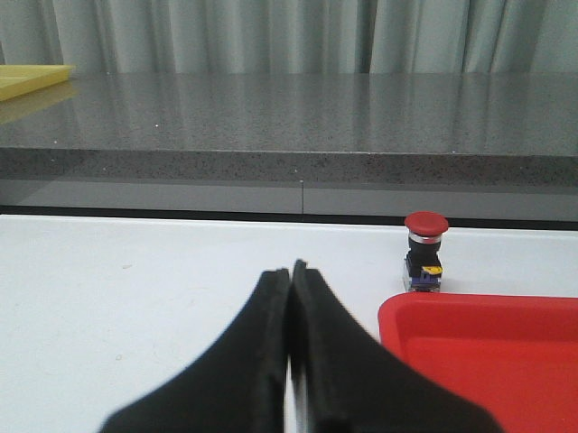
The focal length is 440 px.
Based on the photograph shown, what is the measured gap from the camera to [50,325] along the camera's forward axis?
1.318 feet

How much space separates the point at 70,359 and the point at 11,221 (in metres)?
0.31

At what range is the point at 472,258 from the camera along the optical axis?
0.49 meters

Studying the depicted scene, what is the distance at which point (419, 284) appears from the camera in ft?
1.38

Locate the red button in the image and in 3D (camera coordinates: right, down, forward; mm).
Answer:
(424, 253), at (125, 52, 410)

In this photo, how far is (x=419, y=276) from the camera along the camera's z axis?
1.366ft

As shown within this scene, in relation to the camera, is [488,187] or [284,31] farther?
[284,31]

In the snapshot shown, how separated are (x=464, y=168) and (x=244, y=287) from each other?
29.0 centimetres

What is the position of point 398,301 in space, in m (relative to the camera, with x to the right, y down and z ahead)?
(0.091, 0.088, 0.372)

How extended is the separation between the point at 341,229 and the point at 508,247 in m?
0.19

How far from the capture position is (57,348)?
374mm

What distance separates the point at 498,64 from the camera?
1.08 meters

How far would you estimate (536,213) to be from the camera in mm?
545

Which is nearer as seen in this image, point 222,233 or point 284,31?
point 222,233

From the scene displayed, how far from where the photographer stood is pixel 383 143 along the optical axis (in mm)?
559

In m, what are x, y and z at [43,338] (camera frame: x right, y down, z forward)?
(-0.212, 0.123, 0.386)

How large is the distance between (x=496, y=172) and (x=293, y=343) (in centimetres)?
48.4

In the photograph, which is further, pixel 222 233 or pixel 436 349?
pixel 222 233
